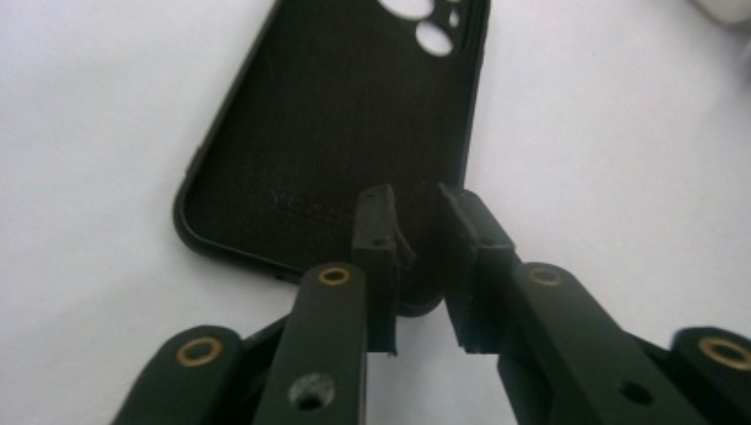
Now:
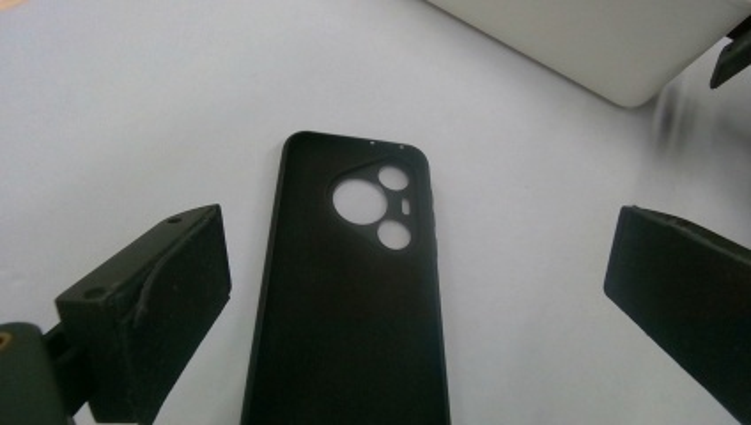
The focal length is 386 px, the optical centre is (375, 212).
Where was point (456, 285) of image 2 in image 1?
[491, 113]
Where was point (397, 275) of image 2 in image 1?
[429, 75]
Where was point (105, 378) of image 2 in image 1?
on the gripper
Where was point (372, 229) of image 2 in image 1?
[411, 23]
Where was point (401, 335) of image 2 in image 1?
[418, 132]
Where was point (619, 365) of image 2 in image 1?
[649, 253]
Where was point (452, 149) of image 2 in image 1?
out of view
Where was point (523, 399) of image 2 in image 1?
[538, 245]
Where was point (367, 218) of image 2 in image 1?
[408, 10]
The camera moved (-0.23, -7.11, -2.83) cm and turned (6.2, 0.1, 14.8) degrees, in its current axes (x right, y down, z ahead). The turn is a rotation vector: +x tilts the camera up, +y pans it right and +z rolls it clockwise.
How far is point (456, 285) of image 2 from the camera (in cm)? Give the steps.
Match in image 1: (491, 113)
Lens distortion: small
With the camera's turn undone = (491, 113) rotated by (-6.2, -0.1, -14.8) degrees = (464, 131)
Disparity in y = 131 - 285 = -154 px
Pixels from centre = 131 - 212 = -81 px
Depth = (focal length * move down - pixels from centre * move ahead) / disparity = (386 * (-7.11) - (-81) * (-2.83)) / (-154) = (-2744.46 - 229.23) / (-154) = -2973.69 / (-154) = 19.3 cm
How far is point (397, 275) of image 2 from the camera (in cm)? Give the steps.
Match in image 1: (429, 75)
Lens distortion: small
With the camera's turn undone = (429, 75) rotated by (-6.2, -0.1, -14.8) degrees = (396, 111)
Disparity in y = 111 - 275 = -164 px
Pixels from centre = 111 - 212 = -101 px
Depth = (focal length * move down - pixels from centre * move ahead) / disparity = (386 * (-7.11) - (-101) * (-2.83)) / (-164) = (-2744.46 - 285.83) / (-164) = -3030.29 / (-164) = 18.5 cm
